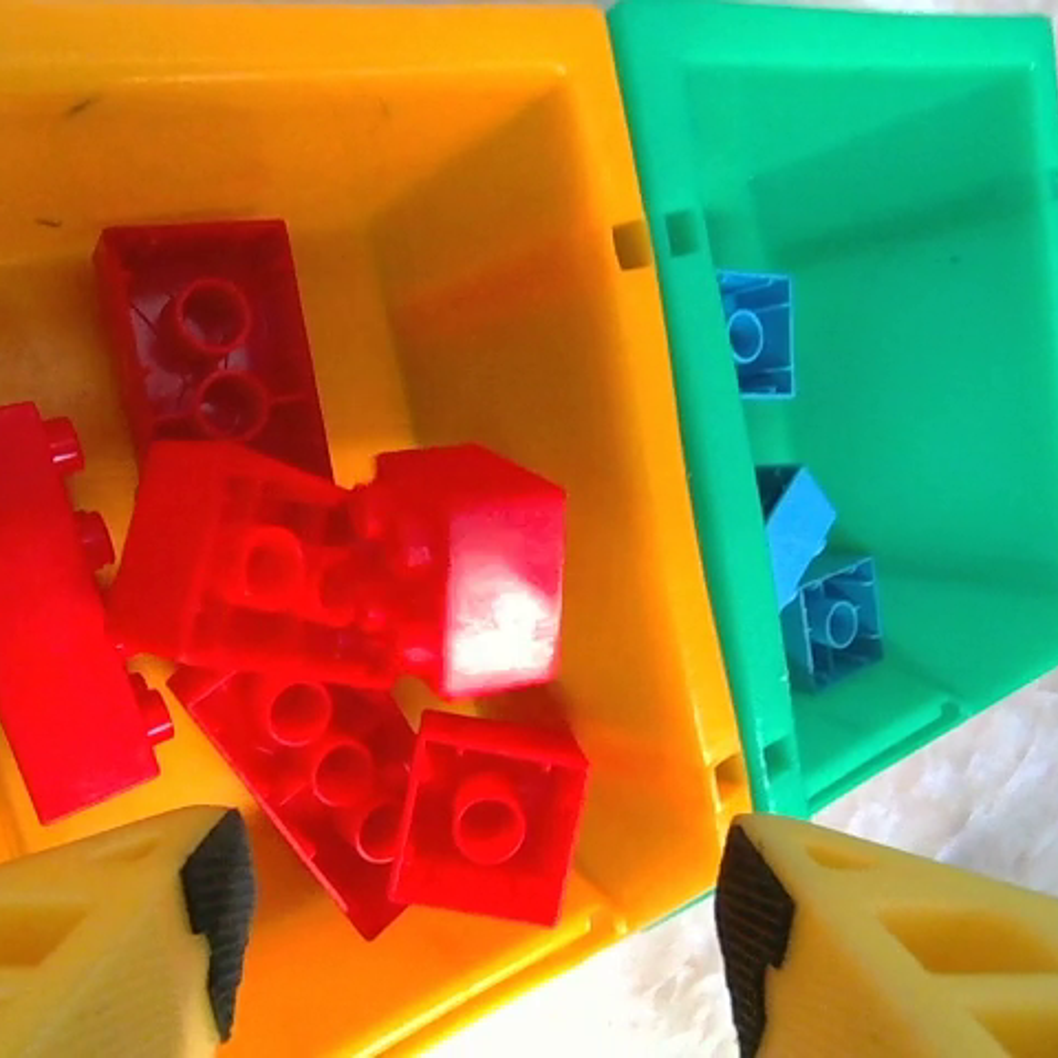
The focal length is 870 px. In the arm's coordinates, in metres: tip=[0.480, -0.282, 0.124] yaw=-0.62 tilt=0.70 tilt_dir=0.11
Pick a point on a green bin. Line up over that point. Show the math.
Green bin: pixel (933, 221)
Where the gripper would land: (261, 715)
Error right in the picture ~ 0.151 m
Error up in the picture ~ 0.109 m
Picture right, in the arm's axes = (cos(yaw), sin(yaw)) = (cos(-0.62), sin(-0.62)) = (0.814, -0.581)
Picture up, in the arm's axes = (-sin(yaw), cos(yaw)) = (0.581, 0.814)
Move = error right * picture right + error up * picture up = 0.151 * (0.814, -0.581) + 0.109 * (0.581, 0.814) = (0.186, 0.001) m
Goal = tip + move = (0.480, -0.282) + (0.186, 0.001) = (0.666, -0.281) m
Length of the move = sqrt(0.186**2 + 0.001**2) = 0.186 m
Already lined up (within 0.02 m)? 0.186 >= 0.02, so no
